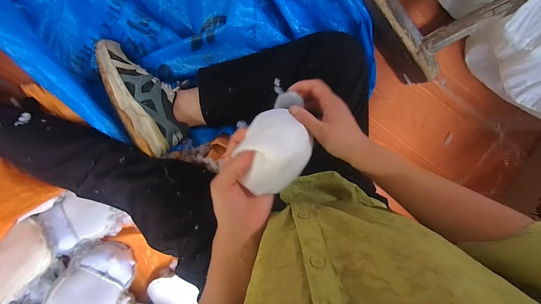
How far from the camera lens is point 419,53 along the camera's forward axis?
44.9 centimetres

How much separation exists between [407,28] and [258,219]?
45.4 cm

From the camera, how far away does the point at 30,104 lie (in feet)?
1.838

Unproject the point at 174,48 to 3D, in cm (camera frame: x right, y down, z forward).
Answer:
(-20.7, -22.3, 49.5)

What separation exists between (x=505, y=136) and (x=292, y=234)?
0.693 metres

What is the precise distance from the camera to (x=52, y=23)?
0.479m

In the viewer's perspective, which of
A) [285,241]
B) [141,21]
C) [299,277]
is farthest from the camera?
[141,21]

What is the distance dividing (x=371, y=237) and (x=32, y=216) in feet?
2.390

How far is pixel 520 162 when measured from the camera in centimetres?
60.1

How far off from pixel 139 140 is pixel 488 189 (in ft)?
2.861

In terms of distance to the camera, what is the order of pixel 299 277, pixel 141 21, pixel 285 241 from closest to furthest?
pixel 299 277 → pixel 285 241 → pixel 141 21

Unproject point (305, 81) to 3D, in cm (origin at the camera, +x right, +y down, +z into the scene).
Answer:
(5.3, -10.6, 34.5)

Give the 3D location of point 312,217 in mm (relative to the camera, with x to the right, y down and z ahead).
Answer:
(50, 78, 274)

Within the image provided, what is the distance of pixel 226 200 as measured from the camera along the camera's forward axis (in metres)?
0.273

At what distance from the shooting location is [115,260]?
0.577 m

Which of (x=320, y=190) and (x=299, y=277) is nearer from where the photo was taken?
(x=299, y=277)

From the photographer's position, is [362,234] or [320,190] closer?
[362,234]

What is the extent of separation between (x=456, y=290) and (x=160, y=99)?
1.742 ft

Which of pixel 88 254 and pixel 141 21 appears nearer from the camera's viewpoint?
pixel 141 21

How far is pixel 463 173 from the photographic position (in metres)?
0.617

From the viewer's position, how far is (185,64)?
0.521m

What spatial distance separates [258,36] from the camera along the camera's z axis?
46.3cm

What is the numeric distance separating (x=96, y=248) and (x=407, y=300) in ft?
2.276
